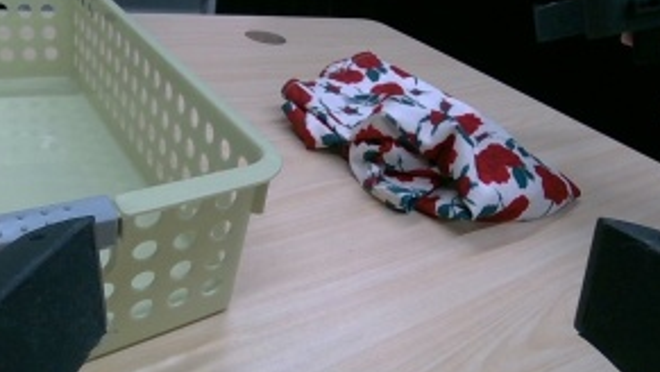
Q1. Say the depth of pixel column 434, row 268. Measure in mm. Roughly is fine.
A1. 286 mm.

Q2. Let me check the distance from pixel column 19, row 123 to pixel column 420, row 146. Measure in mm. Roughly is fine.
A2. 264 mm.

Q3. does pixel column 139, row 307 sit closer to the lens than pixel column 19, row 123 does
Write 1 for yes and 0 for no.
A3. 1

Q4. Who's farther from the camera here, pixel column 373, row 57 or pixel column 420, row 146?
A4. Pixel column 373, row 57.

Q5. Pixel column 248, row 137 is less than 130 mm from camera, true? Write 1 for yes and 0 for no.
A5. 0

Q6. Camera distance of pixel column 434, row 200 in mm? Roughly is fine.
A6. 320 mm.

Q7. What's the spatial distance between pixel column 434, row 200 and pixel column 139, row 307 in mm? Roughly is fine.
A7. 197 mm.

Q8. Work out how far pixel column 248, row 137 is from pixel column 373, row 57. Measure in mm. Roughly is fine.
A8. 330 mm.

